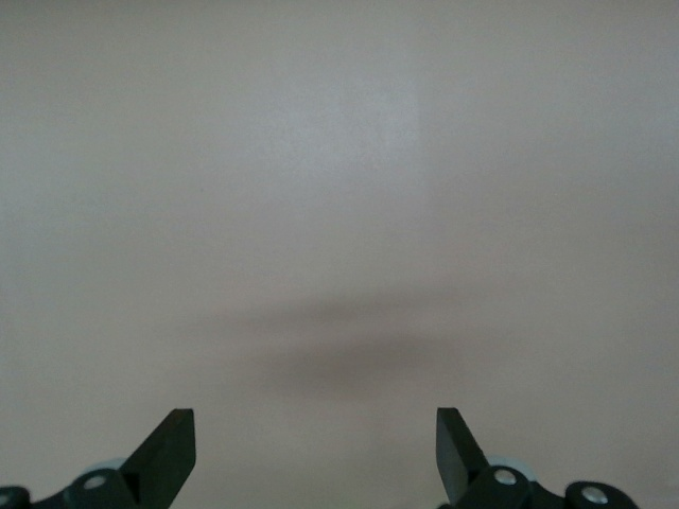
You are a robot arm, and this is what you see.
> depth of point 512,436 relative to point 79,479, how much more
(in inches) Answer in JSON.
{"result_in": 20.8}
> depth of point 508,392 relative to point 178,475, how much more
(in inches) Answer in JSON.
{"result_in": 19.3}
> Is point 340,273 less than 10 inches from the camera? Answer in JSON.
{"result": false}
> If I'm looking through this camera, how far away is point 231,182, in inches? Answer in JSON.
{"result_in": 22.8}
